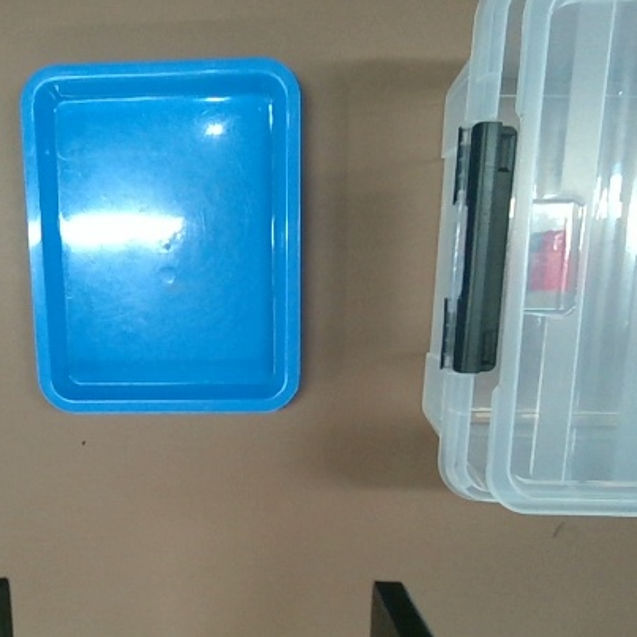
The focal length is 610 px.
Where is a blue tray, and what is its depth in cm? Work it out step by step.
Pixel: (163, 173)
Endpoints: (161, 64), (161, 411)
Apparent size = 411 - 64 = 347 px
Actual size ≈ 32.7 cm
Distance from the camera = focal length × actual size / apparent size = 610 × 32.7 / 347 = 57.5 cm
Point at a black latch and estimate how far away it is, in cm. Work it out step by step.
Pixel: (486, 162)
Endpoints: (466, 371), (489, 122)
Apparent size = √((489 - 466)² + (371 - 122)²) = 250 px
Actual size ≈ 17.5 cm
Distance from the camera = focal length × actual size / apparent size = 610 × 17.5 / 250 = 42.7 cm
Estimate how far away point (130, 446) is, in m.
0.65
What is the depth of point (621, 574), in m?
0.66
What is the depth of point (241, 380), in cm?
63.8
